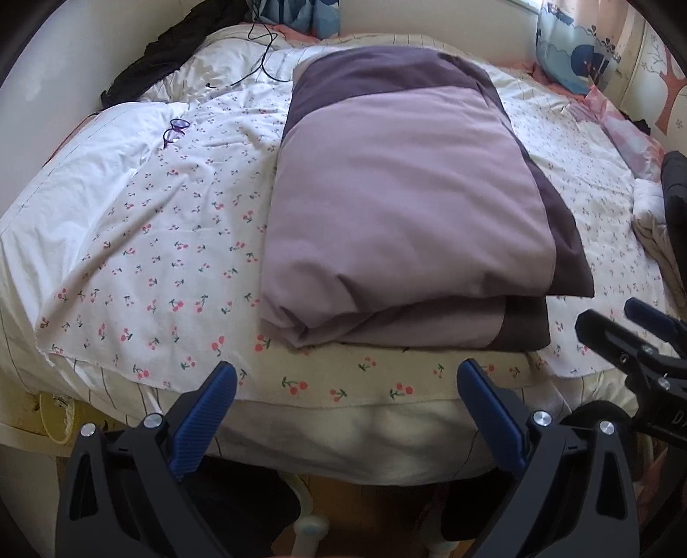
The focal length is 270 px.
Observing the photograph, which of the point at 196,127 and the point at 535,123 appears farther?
the point at 535,123

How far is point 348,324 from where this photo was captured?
0.622 feet

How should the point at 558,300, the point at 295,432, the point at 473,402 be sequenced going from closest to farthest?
the point at 473,402 < the point at 295,432 < the point at 558,300

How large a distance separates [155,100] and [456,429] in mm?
971

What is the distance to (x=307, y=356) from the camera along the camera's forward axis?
20.2cm

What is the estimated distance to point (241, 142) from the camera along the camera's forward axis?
0.40 metres

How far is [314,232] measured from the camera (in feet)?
0.50

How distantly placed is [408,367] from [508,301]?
99 mm

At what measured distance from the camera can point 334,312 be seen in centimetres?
14.8

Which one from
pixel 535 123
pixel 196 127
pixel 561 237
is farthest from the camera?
pixel 535 123

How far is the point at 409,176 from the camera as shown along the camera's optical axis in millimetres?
149

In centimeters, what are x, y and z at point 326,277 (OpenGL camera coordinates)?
(-0.9, 0.1, -14.0)

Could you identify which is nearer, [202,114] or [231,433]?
[231,433]

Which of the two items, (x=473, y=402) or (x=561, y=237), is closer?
(x=473, y=402)

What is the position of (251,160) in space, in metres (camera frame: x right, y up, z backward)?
(-0.143, 0.186, -0.372)

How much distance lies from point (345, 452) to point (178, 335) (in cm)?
18.0

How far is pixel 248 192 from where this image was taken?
32.3cm

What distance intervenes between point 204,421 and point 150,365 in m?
0.18

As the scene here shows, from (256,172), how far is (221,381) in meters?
0.32

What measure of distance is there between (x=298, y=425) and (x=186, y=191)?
35.0cm

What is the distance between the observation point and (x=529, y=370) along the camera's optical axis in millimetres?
198

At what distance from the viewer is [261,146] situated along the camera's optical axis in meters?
0.38

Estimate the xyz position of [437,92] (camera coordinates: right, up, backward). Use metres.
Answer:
(0.079, 0.160, -0.179)
